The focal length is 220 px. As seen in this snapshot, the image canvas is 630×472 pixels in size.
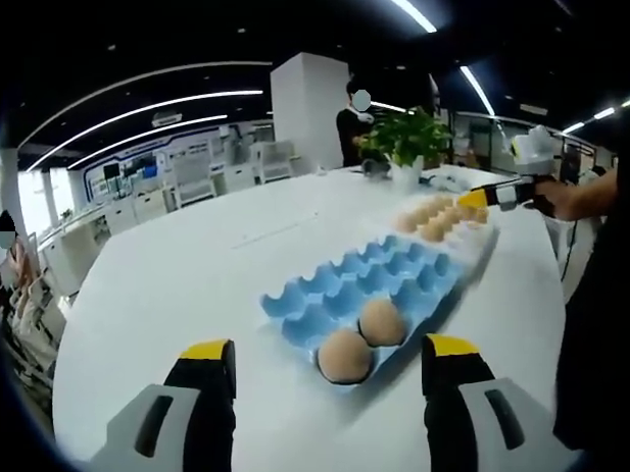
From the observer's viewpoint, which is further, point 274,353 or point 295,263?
point 295,263

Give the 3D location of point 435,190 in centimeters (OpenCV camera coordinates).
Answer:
(46.7, -18.2, 73.9)

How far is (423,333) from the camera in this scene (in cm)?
19.3

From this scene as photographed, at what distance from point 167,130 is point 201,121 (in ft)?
3.597

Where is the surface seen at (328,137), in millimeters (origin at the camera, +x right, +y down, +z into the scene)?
(197, -1567, 3181)

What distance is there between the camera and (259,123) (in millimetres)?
6145

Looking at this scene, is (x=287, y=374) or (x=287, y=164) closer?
(x=287, y=374)

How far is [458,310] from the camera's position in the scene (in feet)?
0.689

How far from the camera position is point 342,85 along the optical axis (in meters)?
3.113

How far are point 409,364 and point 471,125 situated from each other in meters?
7.206

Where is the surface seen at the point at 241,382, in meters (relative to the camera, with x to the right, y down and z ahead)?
(-0.071, 0.137, 0.161)

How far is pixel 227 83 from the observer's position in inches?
141.15

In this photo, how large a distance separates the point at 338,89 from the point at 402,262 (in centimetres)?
380.4

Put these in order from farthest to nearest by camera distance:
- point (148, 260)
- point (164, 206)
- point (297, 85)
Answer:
point (297, 85), point (164, 206), point (148, 260)

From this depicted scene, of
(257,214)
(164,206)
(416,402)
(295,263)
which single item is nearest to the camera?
(416,402)

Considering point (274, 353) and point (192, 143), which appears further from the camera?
point (192, 143)

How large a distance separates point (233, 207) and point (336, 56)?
381.3 cm

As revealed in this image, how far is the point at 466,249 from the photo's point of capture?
11.20 inches

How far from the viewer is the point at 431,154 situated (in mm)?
743

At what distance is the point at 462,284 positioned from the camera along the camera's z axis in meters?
0.251

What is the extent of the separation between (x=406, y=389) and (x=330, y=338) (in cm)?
8.6

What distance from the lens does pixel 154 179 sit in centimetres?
193.7

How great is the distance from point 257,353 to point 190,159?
243.4cm
